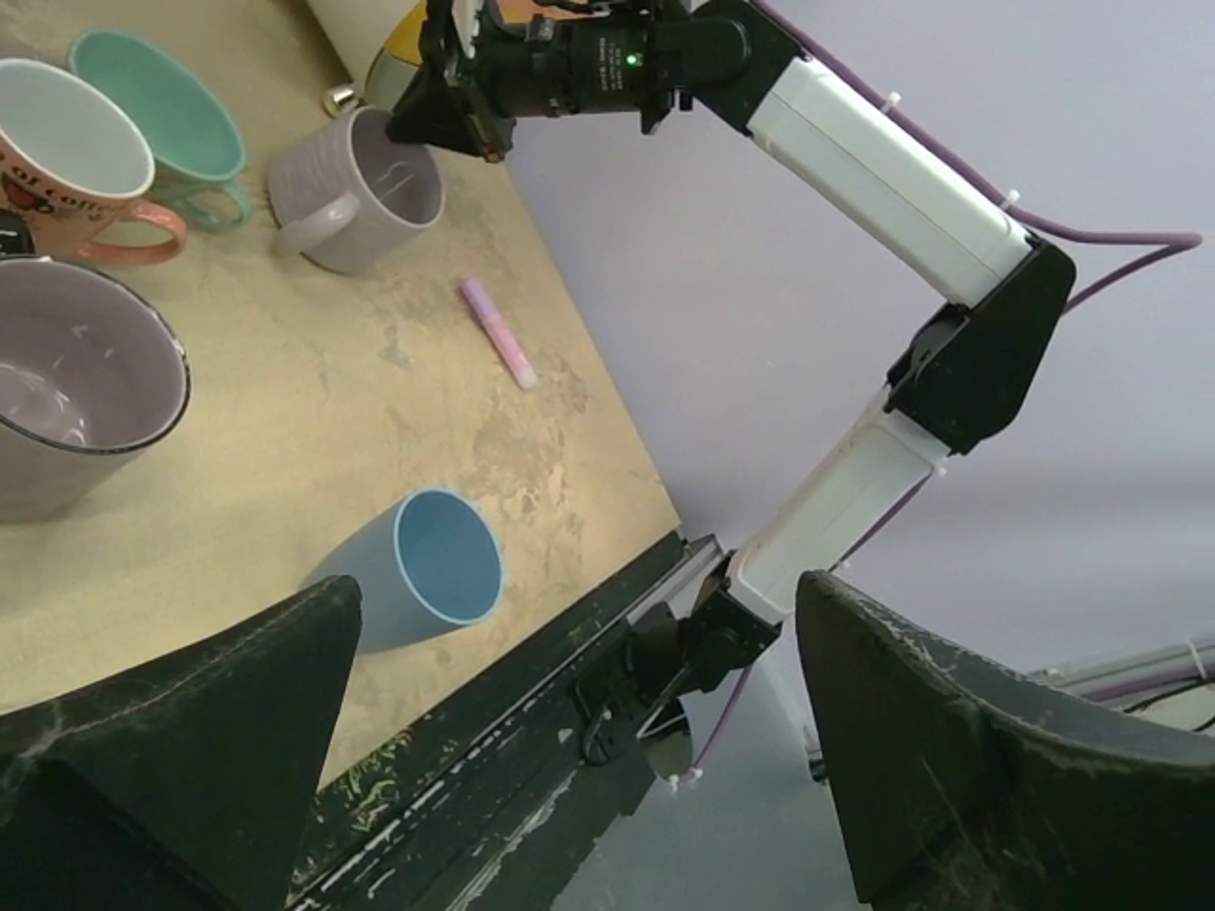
(1) Would sliding the blue cup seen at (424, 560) a little leftward in the image bring it nearer to the pale green mug seen at (192, 133)?
A: yes
B: no
Solution: A
(2) To line the blue cup up vertically with the pale green mug seen at (192, 133) in the picture, must the blue cup slide to the left?
A: yes
B: no
Solution: A
(3) With a gradient filter shading the upper part of the frame, which of the blue cup or the pale green mug seen at (192, 133) receives heavier shading?
A: the blue cup
B: the pale green mug
Solution: B
